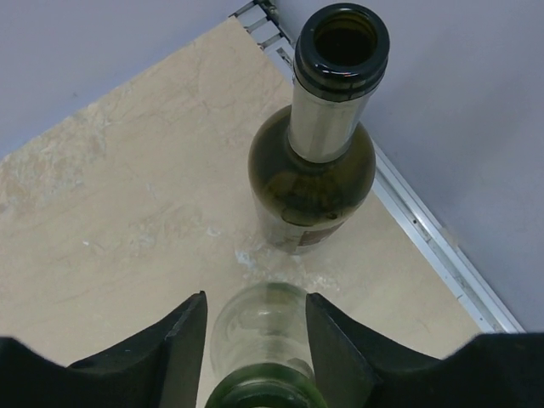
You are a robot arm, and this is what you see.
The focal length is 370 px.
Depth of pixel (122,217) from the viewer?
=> roughly 40 cm
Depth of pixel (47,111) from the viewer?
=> roughly 41 cm
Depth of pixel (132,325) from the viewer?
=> roughly 37 cm
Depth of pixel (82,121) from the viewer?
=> roughly 42 cm
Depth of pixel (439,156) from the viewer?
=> roughly 36 cm
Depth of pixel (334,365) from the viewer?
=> roughly 10 cm
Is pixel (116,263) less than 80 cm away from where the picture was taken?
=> yes
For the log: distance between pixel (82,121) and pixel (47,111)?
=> roughly 4 cm
